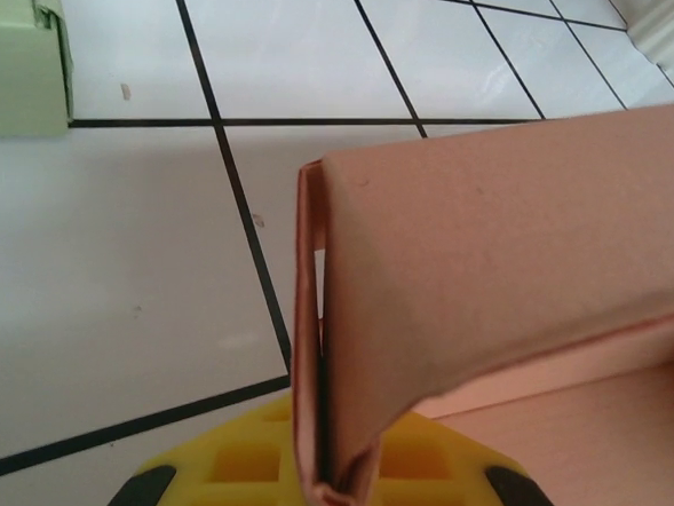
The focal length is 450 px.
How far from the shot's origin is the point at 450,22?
0.916 feet

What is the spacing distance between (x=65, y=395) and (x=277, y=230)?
8.2 centimetres

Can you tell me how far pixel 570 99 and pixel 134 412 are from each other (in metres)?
0.31

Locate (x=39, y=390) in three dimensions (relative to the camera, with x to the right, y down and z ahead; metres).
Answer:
(-0.075, 0.035, 0.112)

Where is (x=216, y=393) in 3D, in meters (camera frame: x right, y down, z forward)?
(-0.035, 0.040, 0.129)

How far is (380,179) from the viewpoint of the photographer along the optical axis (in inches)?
3.64

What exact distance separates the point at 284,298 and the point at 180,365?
0.130ft

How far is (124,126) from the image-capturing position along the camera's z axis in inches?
6.09

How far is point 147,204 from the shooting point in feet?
0.48

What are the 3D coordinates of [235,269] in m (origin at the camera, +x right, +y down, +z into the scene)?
(-0.034, 0.005, 0.148)

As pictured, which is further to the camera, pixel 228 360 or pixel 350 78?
pixel 350 78

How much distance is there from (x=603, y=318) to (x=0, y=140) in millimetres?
164

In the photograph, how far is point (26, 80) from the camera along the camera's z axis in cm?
12.1

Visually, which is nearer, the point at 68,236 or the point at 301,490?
the point at 301,490

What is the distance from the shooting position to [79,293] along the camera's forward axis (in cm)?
12.5

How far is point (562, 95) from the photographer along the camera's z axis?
11.67 inches

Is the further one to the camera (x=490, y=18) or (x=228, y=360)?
(x=490, y=18)

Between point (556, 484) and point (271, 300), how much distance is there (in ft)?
0.33

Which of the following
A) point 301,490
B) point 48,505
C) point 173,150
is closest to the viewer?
point 301,490

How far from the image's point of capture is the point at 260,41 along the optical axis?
0.20 m

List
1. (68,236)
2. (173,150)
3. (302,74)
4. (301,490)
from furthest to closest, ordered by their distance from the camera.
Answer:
(302,74) > (173,150) > (68,236) > (301,490)

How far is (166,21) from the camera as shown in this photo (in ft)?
0.61

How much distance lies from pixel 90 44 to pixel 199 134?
5.3 cm
